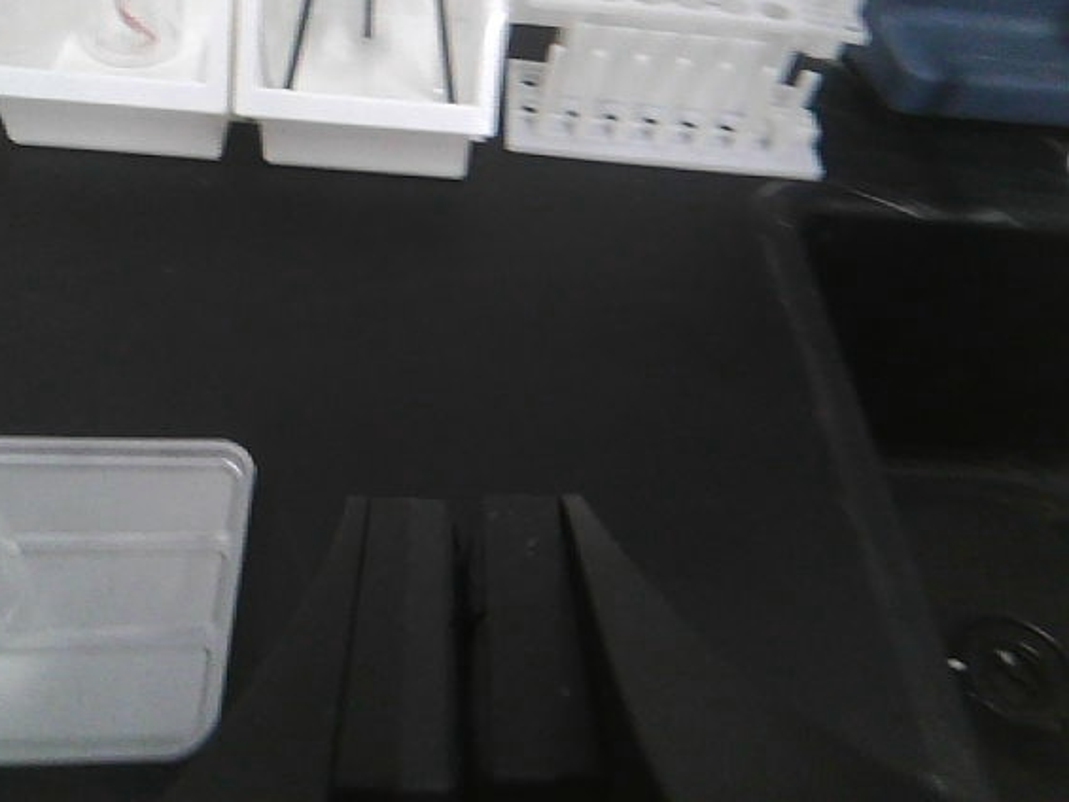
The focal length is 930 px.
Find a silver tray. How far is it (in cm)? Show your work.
Position in the image: (142, 653)
Opposite edges: (56, 439), (56, 761)
Span in the image = 761 - 439 = 322 px
Real span ≈ 14.4 cm
Distance = focal length × real span / span in the image = 930 × 14.4 / 322 = 41.6 cm
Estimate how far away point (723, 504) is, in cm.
46.1
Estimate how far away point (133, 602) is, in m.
0.392
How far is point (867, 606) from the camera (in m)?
0.430
